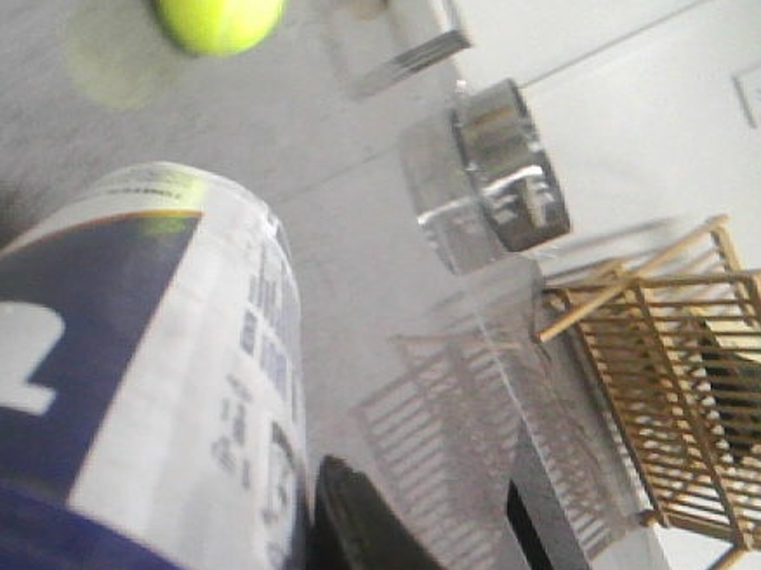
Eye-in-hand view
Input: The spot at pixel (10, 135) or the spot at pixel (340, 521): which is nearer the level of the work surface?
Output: the spot at pixel (10, 135)
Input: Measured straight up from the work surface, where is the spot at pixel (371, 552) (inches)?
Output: 5.9 in
